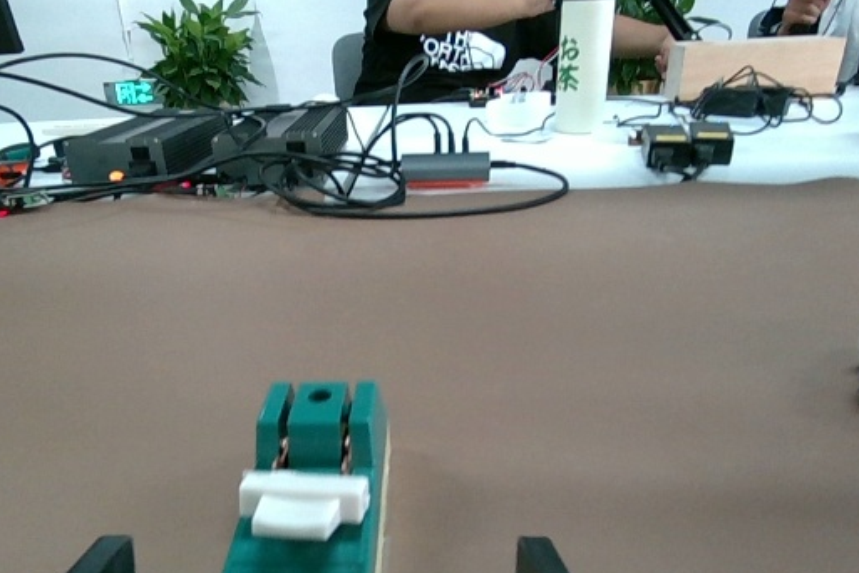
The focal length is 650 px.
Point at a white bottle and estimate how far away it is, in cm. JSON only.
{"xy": [588, 5], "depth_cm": 87.0}
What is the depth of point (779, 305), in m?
0.39
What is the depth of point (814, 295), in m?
0.40
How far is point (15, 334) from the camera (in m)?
0.41
